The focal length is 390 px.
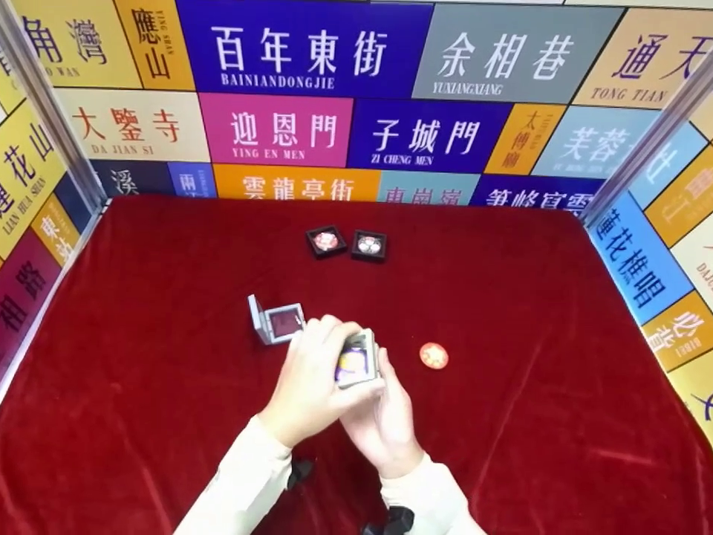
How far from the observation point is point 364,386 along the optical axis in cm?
43.9

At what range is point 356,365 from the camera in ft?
1.569

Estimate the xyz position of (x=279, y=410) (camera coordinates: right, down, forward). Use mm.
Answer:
(-88, 163, 436)

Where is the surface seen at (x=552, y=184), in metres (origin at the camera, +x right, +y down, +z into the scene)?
(0.453, -0.193, 0.988)

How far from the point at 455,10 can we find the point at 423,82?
0.122 metres

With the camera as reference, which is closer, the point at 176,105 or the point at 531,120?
the point at 176,105

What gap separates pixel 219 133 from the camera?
81.0 cm

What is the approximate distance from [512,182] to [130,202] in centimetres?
90.1

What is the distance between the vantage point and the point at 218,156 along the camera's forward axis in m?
0.852

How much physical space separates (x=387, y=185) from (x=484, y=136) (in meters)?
0.226

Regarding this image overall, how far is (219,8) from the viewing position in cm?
61.9

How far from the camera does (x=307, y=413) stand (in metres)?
0.427

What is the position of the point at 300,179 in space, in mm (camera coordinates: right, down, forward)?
(-134, -207, 914)

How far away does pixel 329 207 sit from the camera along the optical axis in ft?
3.072

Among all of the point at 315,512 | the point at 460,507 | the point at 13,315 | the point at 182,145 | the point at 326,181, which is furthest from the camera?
the point at 326,181

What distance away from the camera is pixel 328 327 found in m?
0.469

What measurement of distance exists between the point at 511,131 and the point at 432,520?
2.404 feet

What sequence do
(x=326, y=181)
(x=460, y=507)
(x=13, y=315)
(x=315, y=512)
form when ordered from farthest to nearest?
(x=326, y=181) > (x=13, y=315) > (x=315, y=512) > (x=460, y=507)

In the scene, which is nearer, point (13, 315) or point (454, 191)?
point (13, 315)

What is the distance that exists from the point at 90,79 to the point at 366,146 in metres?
0.561

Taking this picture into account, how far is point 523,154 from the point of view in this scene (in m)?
0.909

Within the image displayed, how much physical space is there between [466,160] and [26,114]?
894 millimetres

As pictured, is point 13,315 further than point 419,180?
No
